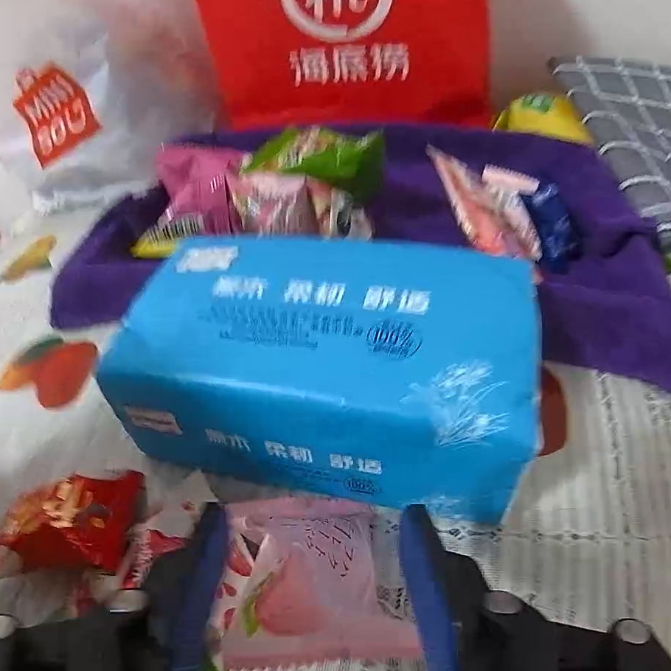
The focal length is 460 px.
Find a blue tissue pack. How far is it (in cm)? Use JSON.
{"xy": [368, 371], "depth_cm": 13.2}
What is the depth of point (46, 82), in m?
0.281
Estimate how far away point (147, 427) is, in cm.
17.3
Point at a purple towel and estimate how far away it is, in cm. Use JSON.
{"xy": [613, 315], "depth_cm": 16.7}
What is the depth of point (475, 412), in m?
0.120
